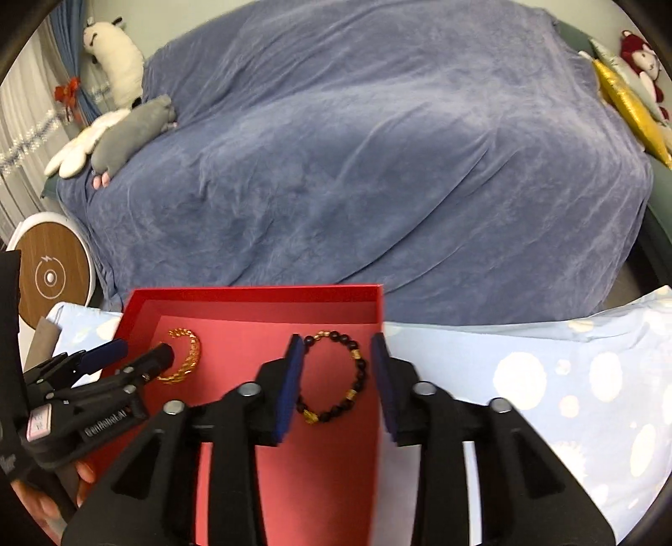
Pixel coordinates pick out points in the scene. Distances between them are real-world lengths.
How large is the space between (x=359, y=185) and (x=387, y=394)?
49.0 centimetres

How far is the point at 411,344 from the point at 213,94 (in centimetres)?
108.5

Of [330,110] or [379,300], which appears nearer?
[379,300]

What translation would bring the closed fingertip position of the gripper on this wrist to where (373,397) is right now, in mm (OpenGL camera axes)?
(24, -48, -30)

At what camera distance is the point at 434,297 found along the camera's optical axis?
0.614m

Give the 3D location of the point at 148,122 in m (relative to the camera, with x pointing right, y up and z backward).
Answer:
(-0.752, 0.602, -0.695)

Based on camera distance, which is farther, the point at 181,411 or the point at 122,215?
the point at 122,215

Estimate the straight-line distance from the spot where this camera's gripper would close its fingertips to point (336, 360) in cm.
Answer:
5.8

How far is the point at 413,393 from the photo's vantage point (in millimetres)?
75

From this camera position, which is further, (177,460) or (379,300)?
(379,300)

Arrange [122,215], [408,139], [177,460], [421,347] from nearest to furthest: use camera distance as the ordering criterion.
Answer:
[177,460]
[421,347]
[408,139]
[122,215]

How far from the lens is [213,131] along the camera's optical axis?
2.070ft

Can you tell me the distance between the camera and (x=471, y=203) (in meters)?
0.499

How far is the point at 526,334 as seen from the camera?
0.547 feet

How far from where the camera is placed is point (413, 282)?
23.97 inches

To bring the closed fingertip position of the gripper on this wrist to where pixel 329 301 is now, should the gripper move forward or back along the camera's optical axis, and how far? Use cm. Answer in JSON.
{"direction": "forward", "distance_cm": 4.8}

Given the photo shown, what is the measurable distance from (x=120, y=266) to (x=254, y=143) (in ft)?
2.703

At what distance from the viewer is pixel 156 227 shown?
0.657m

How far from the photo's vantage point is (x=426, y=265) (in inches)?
23.09

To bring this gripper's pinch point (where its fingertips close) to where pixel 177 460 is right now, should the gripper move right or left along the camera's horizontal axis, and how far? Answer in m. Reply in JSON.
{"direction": "left", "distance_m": 0.043}

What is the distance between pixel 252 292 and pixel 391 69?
0.797 metres

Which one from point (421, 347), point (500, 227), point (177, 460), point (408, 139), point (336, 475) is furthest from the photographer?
point (500, 227)

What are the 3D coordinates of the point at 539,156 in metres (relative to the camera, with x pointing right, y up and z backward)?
(0.454, 0.259, -0.399)

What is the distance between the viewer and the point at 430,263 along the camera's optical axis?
582 mm

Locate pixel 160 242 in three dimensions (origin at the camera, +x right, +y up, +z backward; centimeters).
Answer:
(-57.1, 9.6, -69.7)

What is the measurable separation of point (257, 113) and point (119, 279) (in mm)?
913
